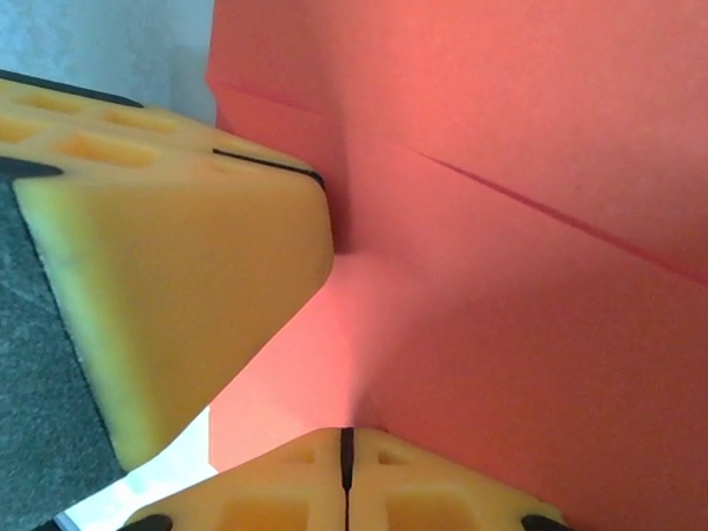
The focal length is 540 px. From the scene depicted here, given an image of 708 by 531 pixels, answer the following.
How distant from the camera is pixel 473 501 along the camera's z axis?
0.07 meters

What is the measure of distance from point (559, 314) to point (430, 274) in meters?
0.02

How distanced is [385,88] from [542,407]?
46 mm

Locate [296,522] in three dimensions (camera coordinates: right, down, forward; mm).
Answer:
(-8, 34, 71)

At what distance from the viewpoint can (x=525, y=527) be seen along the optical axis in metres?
0.06

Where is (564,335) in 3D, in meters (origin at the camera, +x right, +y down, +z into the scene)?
(0.025, 0.008, 0.064)

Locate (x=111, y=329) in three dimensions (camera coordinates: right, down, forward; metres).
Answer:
(-0.024, 0.006, 0.053)

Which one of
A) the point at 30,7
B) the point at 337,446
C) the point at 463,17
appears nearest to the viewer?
the point at 463,17

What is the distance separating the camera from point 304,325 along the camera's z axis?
94mm

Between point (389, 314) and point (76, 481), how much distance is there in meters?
0.04

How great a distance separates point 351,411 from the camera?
0.09 m

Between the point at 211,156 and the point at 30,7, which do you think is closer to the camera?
the point at 211,156

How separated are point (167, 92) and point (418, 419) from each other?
74 mm

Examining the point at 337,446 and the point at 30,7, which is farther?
the point at 30,7

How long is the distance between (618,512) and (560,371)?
0.062 feet

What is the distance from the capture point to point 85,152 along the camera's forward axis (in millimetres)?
63

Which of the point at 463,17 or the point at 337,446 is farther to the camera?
the point at 337,446

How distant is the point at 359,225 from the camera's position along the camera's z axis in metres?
0.08

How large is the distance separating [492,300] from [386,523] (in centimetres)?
3.0

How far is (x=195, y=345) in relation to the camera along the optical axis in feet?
0.20

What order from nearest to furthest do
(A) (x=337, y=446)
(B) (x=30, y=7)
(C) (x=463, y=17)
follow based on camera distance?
(C) (x=463, y=17) → (A) (x=337, y=446) → (B) (x=30, y=7)

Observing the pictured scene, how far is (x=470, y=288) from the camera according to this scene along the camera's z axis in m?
0.07

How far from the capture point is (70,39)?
0.12 meters
